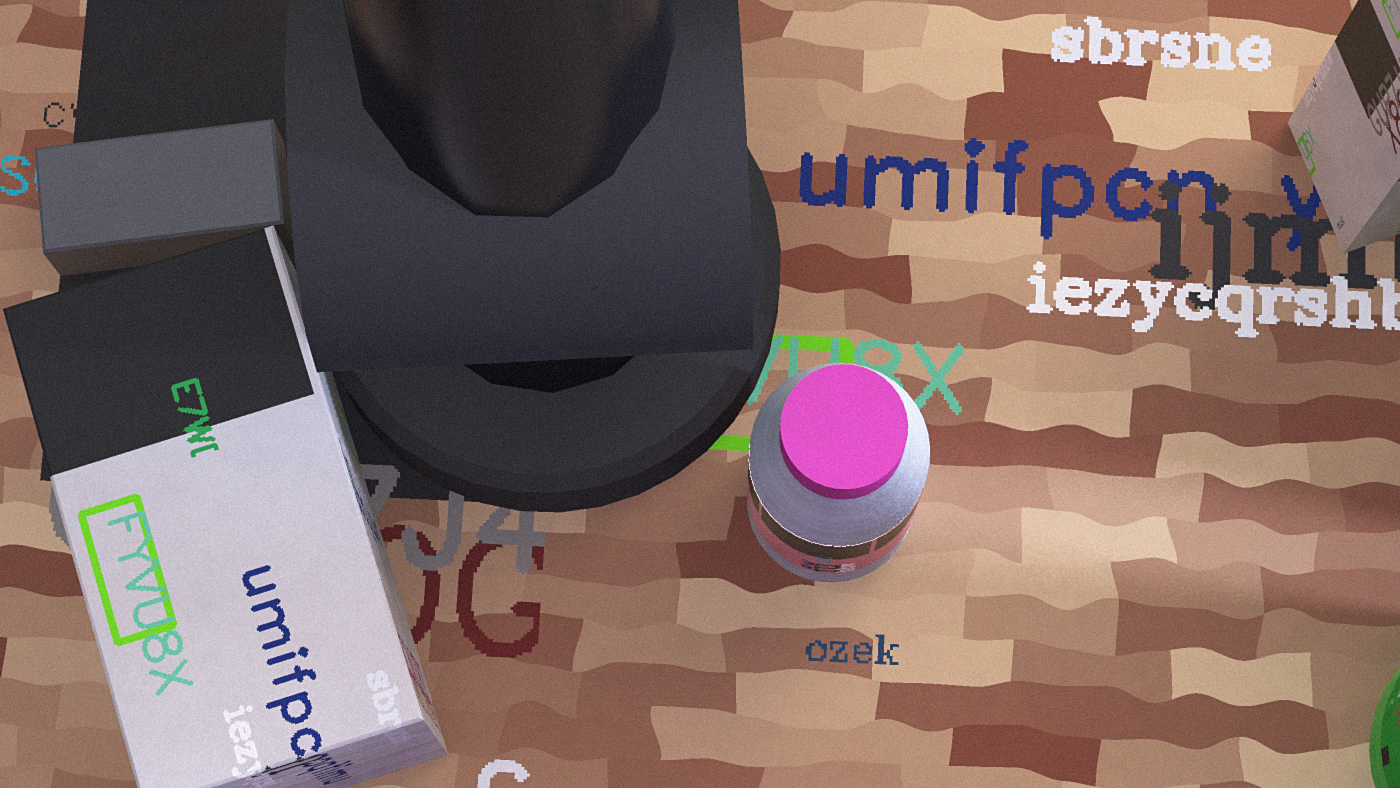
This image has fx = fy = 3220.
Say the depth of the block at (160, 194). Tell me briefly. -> 83.6 centimetres or so.
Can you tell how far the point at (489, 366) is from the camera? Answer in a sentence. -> Its depth is about 79.5 centimetres.
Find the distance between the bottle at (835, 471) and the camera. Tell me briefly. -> Estimated at 75.1 centimetres.
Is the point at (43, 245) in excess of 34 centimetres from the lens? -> Yes
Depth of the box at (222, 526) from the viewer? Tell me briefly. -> Approximately 76.5 centimetres.
